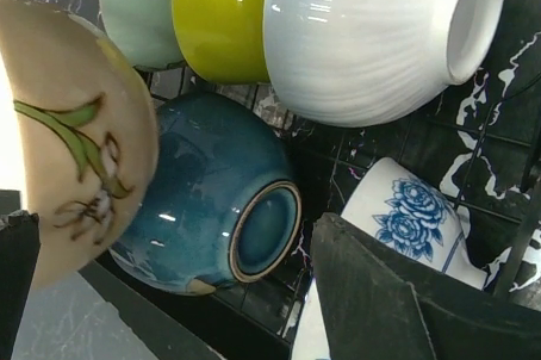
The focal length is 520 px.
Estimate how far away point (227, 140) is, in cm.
26.7
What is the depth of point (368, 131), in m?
0.315
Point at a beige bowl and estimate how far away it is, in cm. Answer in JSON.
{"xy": [48, 115], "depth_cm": 15.5}
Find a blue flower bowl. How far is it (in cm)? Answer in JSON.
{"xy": [210, 234], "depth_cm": 25.7}
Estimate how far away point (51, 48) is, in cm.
16.3
